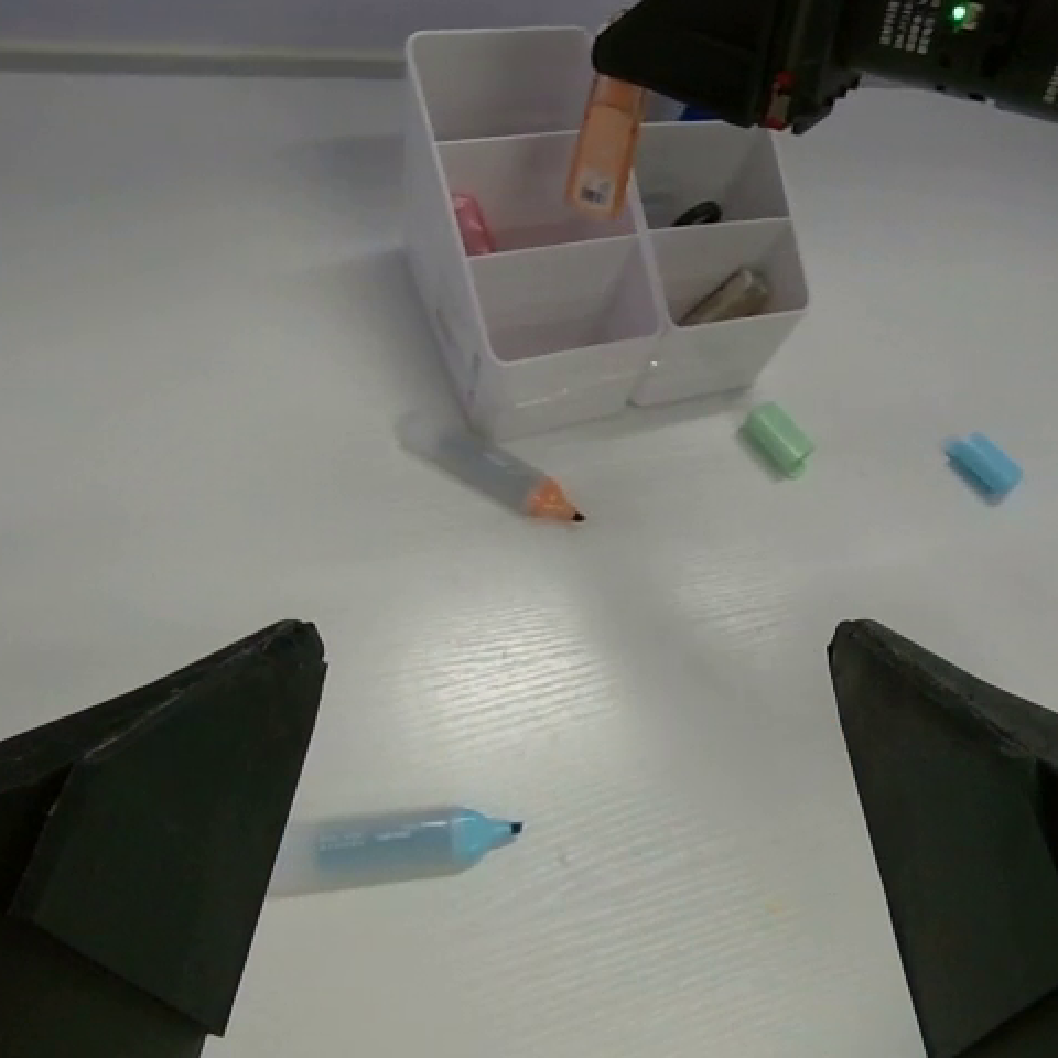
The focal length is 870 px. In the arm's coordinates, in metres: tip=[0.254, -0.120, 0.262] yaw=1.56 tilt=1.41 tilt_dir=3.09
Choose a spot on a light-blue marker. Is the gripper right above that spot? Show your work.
Light-blue marker: at (404, 847)
Where the gripper would land: (452, 869)
Error right in the picture ≈ -0.021 m
Error up in the picture ≈ 0.008 m
Picture right, in the arm's axes = (cos(yaw), sin(yaw)) = (cos(1.56), sin(1.56)) = (0.011, 1.000)
Picture up, in the arm's axes = (-sin(yaw), cos(yaw)) = (-1.000, 0.011)
Move = error right × picture right + error up × picture up = -0.021 × (0.011, 1.000) + 0.008 × (-1.000, 0.011) = (-0.008, -0.021) m
Target = tip + move = (0.254, -0.120) + (-0.008, -0.021) = (0.246, -0.141) m
Length of the move = √((-0.008)² + (-0.021)²) = 0.022 m
Lined up (within 0.02 m)? 0.022 ≥ 0.02, so no
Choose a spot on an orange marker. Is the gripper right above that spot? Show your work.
Orange marker: at (501, 474)
Where the gripper would land: (452, 869)
Error right in the picture ≈ 0.009 m
Error up in the picture ≈ 0.191 m
Picture right, in the arm's axes = (cos(yaw), sin(yaw)) = (cos(1.56), sin(1.56)) = (0.011, 1.000)
Picture up, in the arm's axes = (-sin(yaw), cos(yaw)) = (-1.000, 0.011)
Move = error right × picture right + error up × picture up = 0.009 × (0.011, 1.000) + 0.191 × (-1.000, 0.011) = (-0.191, 0.011) m
Target = tip + move = (0.254, -0.120) + (-0.191, 0.011) = (0.063, -0.109) m
Length of the move = √((-0.191)² + 0.011²) = 0.191 m
Lined up (within 0.02 m)? 0.191 ≥ 0.02, so no
